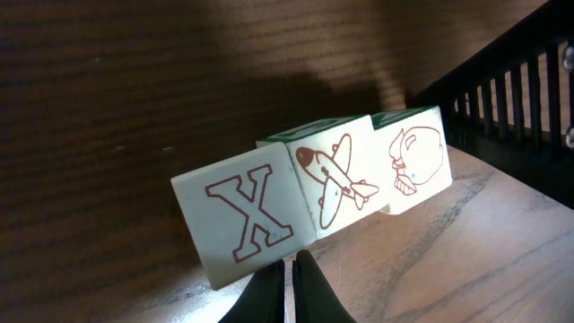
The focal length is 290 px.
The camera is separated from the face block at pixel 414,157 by 0.10 m.
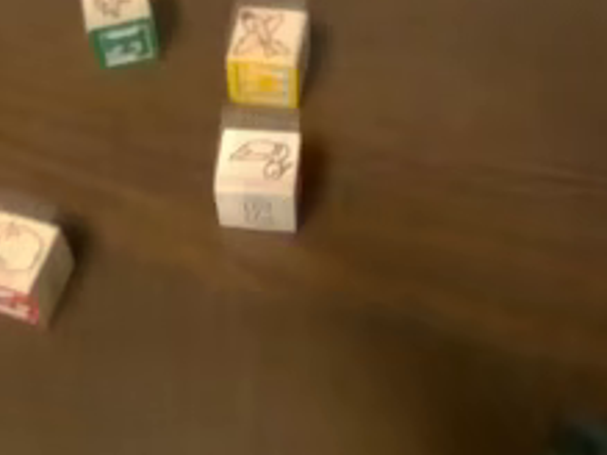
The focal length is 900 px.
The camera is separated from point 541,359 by 0.34 m.
